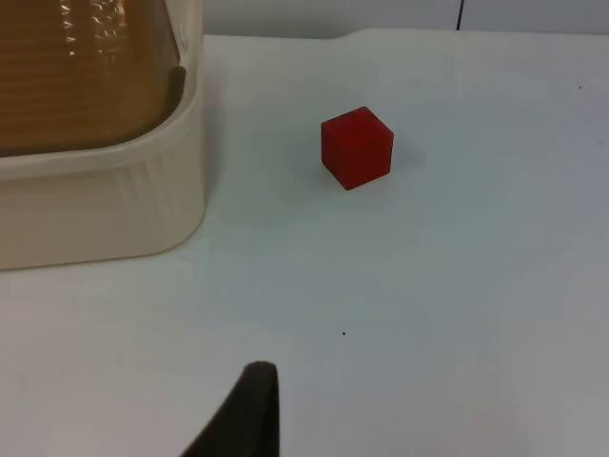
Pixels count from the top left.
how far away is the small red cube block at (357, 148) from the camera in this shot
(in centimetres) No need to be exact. 52 centimetres.
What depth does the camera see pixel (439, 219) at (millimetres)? 523 millimetres.
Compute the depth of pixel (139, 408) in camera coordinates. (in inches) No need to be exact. 16 inches.
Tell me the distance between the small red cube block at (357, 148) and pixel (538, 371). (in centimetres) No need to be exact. 24 centimetres.
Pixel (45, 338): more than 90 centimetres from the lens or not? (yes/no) No.
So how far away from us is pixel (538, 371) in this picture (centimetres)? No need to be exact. 42 centimetres.
